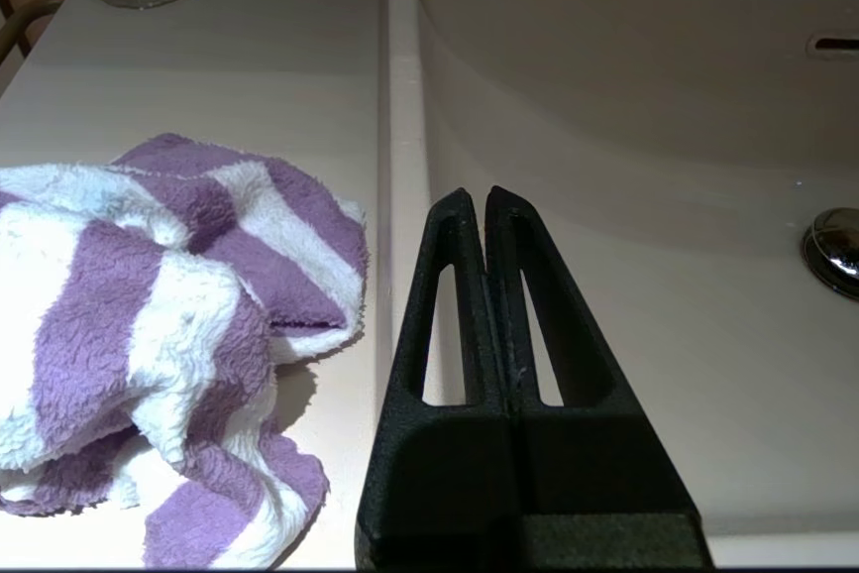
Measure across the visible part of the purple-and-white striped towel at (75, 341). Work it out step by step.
Physical span ~ 12.4 cm
Edge pixels: (72, 510), (79, 165)
Span in the image = sqrt((79 - 72)**2 + (510 - 165)**2) = 345 px
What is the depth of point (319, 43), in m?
0.426
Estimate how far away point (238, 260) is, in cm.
26.1
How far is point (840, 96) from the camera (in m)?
0.438
